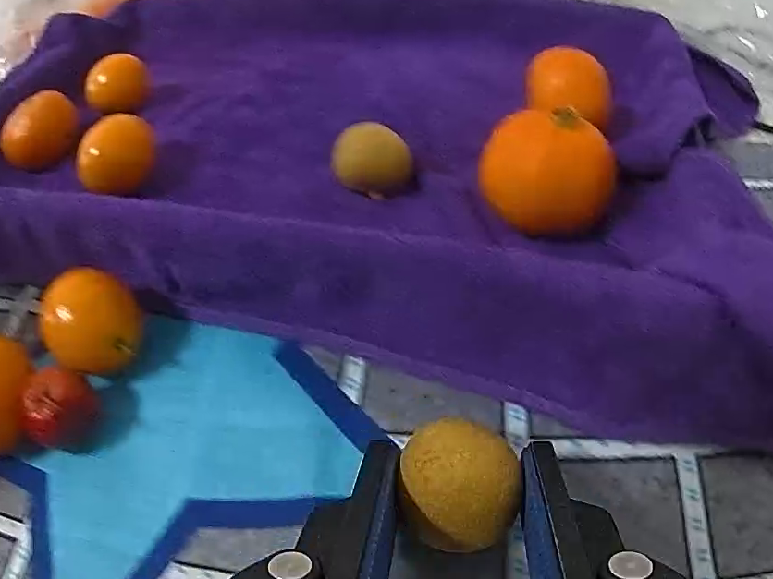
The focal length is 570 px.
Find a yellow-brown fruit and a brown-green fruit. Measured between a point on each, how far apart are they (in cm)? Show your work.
Yellow-brown fruit: pixel (459, 496), depth ≈ 10.6 cm
Brown-green fruit: pixel (371, 157), depth ≈ 18.2 cm
Offset across the image ≈ 9.1 cm
Depth offset = 18.2 − 10.6 = 7.6 cm
Straight-line distance = √(offset across the image² + depth offset²) = √(9.1² + 7.6²) = 11.9 cm
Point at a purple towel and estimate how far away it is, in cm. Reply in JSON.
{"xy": [357, 259], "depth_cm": 13.0}
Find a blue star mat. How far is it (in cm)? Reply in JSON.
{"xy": [190, 425], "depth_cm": 13.8}
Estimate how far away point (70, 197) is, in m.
0.143
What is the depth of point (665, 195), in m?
0.170
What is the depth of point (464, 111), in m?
0.234
